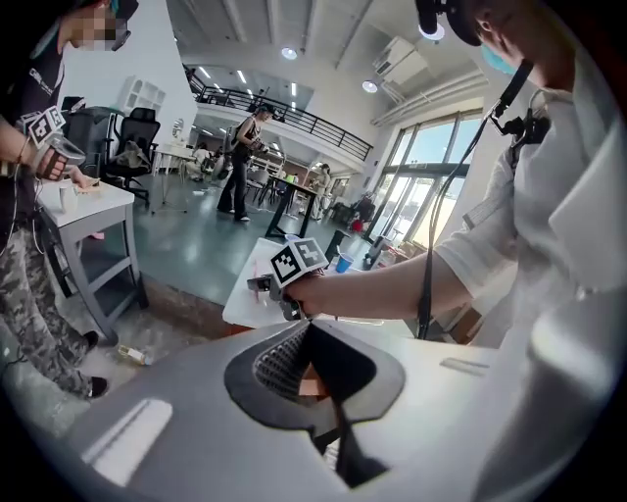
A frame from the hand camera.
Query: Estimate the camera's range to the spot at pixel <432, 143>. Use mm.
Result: The depth is 2693 millimeters.
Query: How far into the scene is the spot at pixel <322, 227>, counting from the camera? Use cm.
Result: Around 362.9 centimeters.
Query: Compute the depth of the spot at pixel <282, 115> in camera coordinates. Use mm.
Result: 4177 millimeters or so.
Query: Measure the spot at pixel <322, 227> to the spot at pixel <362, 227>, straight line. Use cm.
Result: They're about 173.9 centimeters apart.
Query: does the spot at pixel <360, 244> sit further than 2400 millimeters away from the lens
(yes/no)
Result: Yes
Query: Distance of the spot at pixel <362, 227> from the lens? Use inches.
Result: Its depth is about 182.7 inches.
